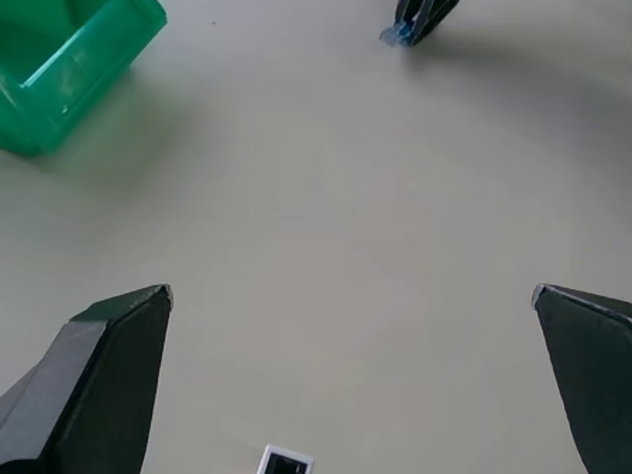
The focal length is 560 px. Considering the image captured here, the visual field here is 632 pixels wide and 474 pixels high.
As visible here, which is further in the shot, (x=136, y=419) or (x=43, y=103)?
(x=43, y=103)

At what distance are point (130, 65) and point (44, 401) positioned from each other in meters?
0.301

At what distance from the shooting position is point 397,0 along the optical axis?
404mm

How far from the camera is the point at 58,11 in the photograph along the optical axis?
1.051 ft

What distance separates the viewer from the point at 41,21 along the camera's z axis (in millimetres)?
325

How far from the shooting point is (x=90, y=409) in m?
0.067

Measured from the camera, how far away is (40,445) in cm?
5.9

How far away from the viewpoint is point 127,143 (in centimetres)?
29.1

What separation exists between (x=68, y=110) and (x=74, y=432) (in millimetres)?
233

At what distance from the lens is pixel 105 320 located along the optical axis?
78 mm

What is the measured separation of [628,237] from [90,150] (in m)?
0.283

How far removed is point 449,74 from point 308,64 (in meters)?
0.090

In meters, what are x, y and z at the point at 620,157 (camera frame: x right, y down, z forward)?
(0.181, -0.047, 0.334)

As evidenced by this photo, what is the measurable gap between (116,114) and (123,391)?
0.254 m

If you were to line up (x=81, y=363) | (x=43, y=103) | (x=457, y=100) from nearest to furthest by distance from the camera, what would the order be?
1. (x=81, y=363)
2. (x=43, y=103)
3. (x=457, y=100)

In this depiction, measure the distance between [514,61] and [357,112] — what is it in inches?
4.93

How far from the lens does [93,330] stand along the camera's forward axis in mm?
76

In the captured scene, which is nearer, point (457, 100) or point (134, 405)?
point (134, 405)

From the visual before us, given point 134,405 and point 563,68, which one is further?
point 563,68

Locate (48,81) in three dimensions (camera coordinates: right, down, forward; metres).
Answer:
(-0.121, -0.070, 0.254)

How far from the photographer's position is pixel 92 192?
26.7 cm

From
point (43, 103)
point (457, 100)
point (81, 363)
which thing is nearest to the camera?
point (81, 363)

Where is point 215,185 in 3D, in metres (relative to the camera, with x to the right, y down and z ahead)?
(-0.051, -0.026, 0.282)
